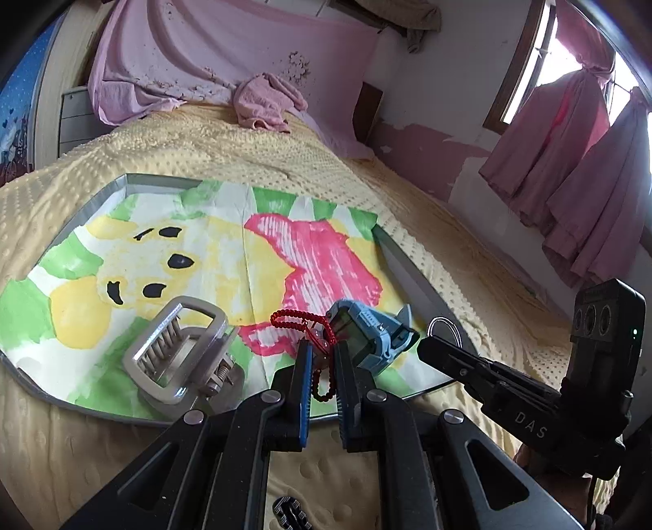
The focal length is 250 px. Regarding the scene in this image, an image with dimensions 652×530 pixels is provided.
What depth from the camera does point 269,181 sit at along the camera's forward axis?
0.401m

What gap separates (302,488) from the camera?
0.317 feet

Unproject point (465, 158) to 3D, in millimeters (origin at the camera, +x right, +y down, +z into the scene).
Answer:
(704, -616, 971)

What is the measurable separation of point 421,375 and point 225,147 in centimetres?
58.7

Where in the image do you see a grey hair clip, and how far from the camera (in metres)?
(179, 351), 0.121 metres

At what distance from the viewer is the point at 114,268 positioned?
146mm

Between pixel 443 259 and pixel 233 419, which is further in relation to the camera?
pixel 443 259

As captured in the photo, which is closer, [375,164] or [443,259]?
[443,259]

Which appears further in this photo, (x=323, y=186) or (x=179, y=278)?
(x=323, y=186)

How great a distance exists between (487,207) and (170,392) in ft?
3.954

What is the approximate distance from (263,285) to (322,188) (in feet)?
1.091

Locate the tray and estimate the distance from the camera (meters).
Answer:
(412,281), 0.285 meters

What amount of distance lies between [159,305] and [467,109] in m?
1.467

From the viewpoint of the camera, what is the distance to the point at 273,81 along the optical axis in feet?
3.073

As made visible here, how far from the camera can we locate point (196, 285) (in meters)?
0.174

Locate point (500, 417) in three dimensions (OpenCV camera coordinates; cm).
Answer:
(9.2, 6.9, 9.2)

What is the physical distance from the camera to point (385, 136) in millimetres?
1462

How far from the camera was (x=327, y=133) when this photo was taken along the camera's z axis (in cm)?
125.1

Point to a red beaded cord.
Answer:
(304, 322)

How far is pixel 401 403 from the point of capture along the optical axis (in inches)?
2.81
